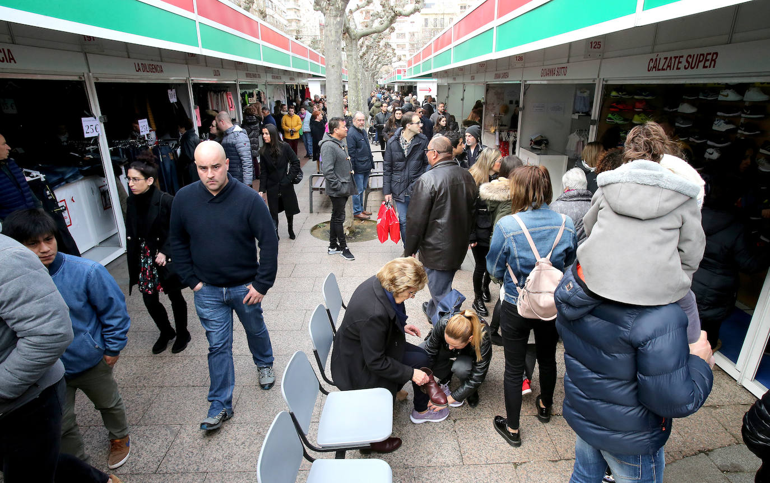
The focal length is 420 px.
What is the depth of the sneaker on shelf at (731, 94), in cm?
465.6
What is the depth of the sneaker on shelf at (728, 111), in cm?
498.8
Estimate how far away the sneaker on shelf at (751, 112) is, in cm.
468.0
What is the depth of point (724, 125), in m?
4.992
